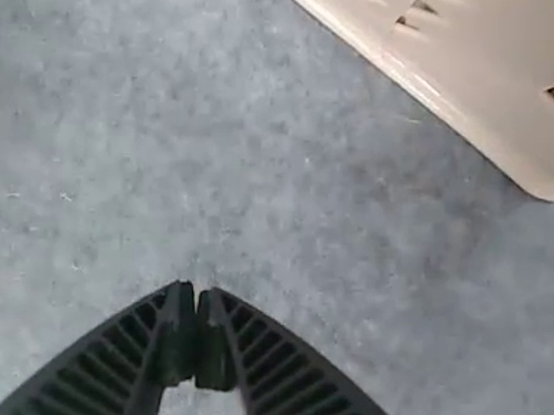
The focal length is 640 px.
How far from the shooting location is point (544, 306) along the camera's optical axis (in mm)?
226

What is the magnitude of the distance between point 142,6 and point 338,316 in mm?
123

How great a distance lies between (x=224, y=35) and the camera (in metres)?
0.216

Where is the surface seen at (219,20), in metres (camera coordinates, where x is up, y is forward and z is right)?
(0.063, 0.216, -0.019)

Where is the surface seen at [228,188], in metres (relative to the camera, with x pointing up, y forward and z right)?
(0.007, 0.216, -0.016)

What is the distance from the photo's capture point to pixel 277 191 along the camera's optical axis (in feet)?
0.713

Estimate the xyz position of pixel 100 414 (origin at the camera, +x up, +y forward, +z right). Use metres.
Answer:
(-0.030, 0.093, -0.025)

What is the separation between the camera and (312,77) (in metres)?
0.219

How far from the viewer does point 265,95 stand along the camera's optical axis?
0.713 ft

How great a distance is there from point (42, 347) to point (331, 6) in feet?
0.480

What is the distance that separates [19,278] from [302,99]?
0.365 feet

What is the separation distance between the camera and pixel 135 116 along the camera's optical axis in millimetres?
213

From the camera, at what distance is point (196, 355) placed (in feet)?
0.413

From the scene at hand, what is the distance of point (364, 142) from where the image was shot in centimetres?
22.0

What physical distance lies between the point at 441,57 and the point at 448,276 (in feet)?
0.249

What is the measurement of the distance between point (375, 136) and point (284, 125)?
0.031m

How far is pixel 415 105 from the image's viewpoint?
0.222 metres

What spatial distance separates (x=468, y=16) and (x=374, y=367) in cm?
11.9
